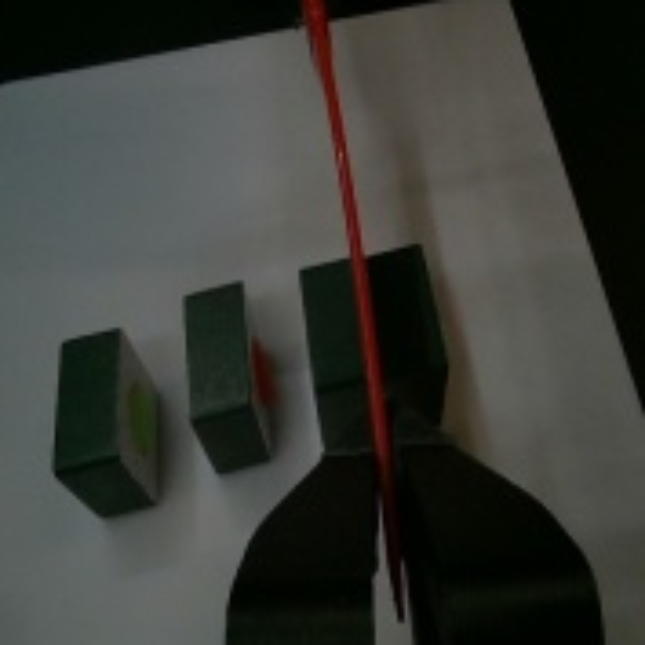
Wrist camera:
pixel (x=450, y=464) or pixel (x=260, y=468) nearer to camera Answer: Pixel (x=450, y=464) is closer to the camera.
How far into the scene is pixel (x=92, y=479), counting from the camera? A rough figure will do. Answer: Estimated at 16 cm.
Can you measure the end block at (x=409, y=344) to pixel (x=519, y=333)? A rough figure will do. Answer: Estimated: 5 cm.
